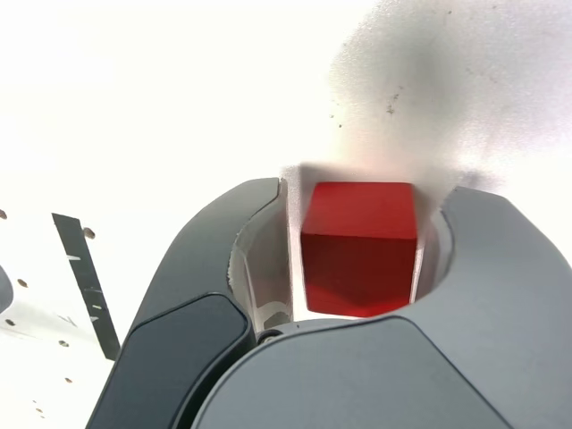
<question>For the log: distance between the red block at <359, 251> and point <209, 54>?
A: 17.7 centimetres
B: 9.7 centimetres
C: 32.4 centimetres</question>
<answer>B: 9.7 centimetres</answer>
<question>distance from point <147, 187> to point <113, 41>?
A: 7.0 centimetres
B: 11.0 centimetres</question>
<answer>A: 7.0 centimetres</answer>
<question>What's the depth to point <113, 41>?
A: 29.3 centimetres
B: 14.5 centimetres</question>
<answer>B: 14.5 centimetres</answer>
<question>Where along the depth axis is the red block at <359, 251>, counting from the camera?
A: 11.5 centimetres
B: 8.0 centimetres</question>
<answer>A: 11.5 centimetres</answer>
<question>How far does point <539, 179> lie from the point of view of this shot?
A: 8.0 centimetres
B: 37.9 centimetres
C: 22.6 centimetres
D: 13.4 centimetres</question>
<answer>D: 13.4 centimetres</answer>
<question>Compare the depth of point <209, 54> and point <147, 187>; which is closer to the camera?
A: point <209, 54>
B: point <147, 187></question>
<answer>A: point <209, 54></answer>
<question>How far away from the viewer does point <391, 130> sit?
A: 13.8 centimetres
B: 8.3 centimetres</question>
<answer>A: 13.8 centimetres</answer>
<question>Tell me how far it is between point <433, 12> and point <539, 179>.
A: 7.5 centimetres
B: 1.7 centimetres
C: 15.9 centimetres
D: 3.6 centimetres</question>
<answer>A: 7.5 centimetres</answer>
